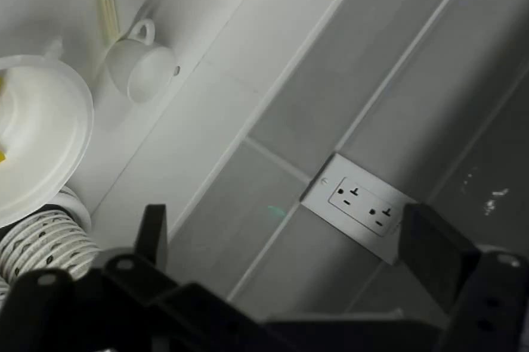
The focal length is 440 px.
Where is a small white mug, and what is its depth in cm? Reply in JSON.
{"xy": [141, 62], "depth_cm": 41.8}
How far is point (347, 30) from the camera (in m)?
0.73
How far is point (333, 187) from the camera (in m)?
0.73
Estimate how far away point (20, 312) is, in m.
0.10
